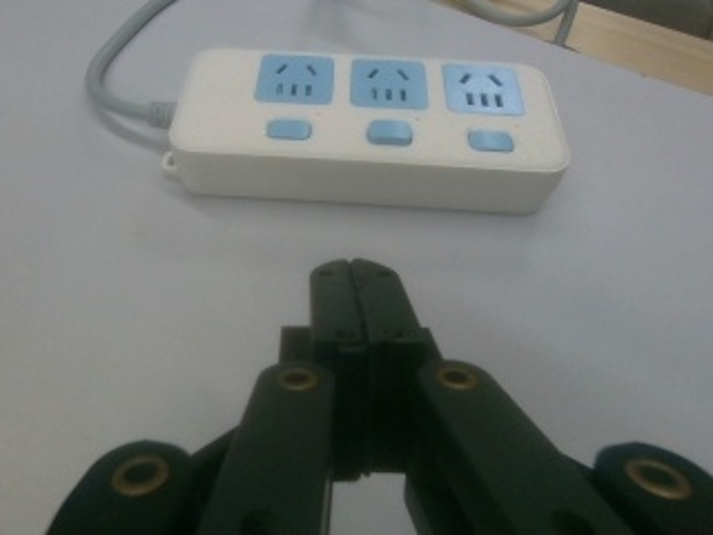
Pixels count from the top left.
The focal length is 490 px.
What is the longest measurement of the white power strip? Reply in plain English. Answer: Measured end to end, the white power strip is approximately 16.3cm.
